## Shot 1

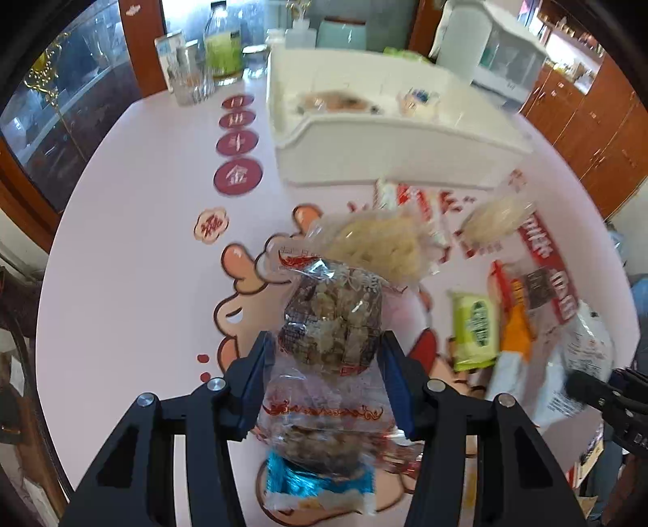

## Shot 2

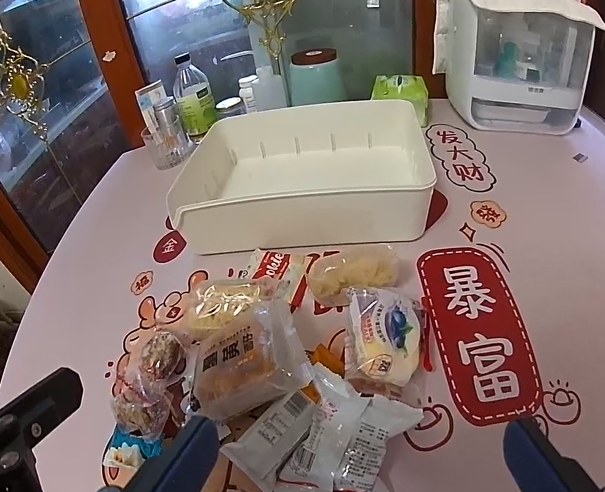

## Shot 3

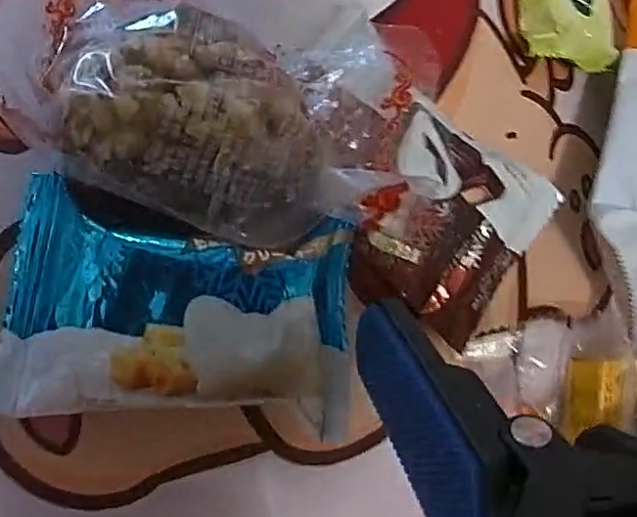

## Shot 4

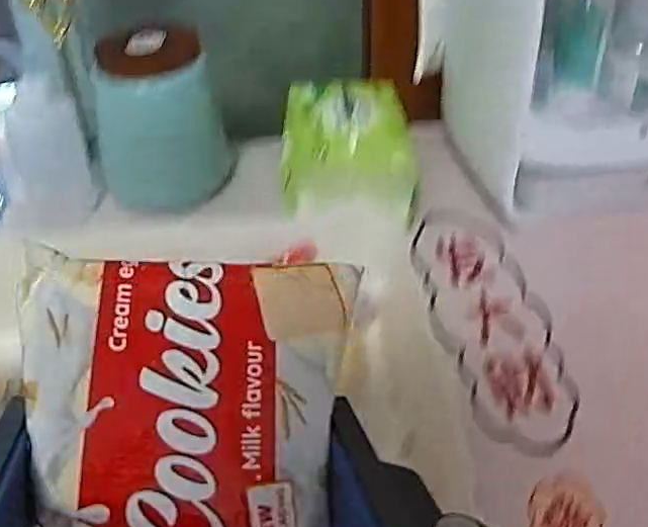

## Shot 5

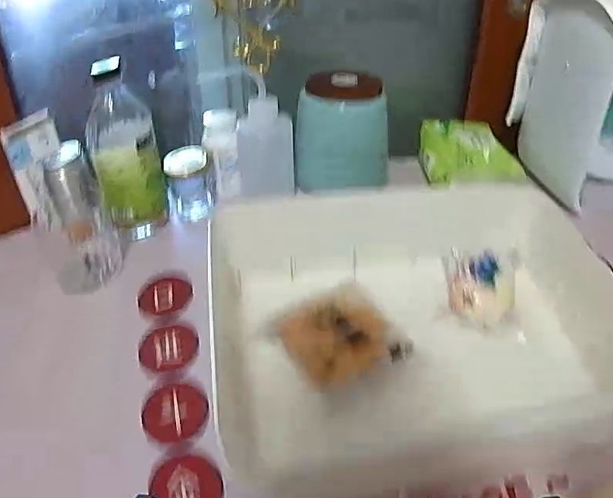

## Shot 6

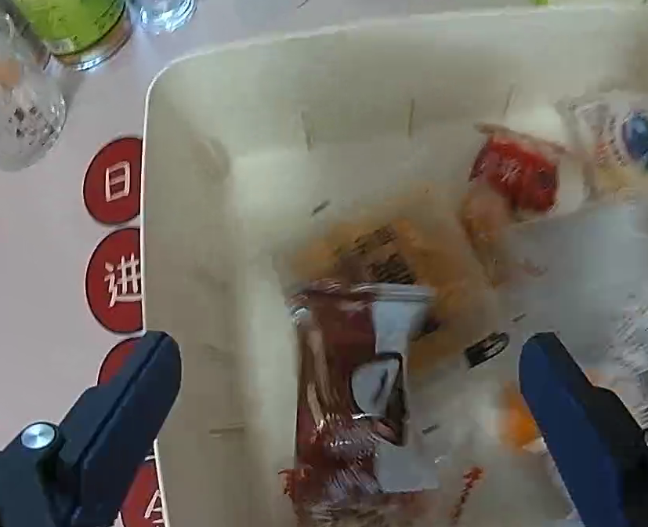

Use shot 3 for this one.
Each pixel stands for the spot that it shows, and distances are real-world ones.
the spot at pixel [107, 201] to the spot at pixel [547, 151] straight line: 14 cm
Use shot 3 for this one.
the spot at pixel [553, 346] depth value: 18 cm
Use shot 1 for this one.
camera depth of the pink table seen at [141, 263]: 19 cm
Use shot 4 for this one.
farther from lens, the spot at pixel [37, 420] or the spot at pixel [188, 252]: the spot at pixel [188, 252]
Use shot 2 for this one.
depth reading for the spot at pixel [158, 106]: 68 cm
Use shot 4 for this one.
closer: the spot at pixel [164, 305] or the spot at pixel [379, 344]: the spot at pixel [164, 305]
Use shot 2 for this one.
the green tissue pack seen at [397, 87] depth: 60 cm
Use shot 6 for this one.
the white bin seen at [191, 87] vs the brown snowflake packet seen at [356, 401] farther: the white bin
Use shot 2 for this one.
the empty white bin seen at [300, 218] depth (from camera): 40 cm
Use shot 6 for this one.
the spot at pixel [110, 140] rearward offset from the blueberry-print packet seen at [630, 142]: 8 cm
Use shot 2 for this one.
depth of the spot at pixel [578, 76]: 47 cm
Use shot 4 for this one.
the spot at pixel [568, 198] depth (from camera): 50 cm
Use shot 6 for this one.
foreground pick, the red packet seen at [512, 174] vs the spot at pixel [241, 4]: the red packet seen at [512, 174]
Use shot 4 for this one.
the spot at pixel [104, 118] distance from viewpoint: 47 cm
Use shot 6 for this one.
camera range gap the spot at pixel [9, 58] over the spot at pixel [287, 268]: 5 cm
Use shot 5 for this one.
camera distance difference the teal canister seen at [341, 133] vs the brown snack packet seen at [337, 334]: 18 cm
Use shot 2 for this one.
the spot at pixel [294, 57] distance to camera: 64 cm
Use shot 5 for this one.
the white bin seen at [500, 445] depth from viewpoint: 25 cm
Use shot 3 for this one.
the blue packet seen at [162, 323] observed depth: 11 cm
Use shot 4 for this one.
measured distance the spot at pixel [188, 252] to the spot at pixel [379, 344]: 14 cm
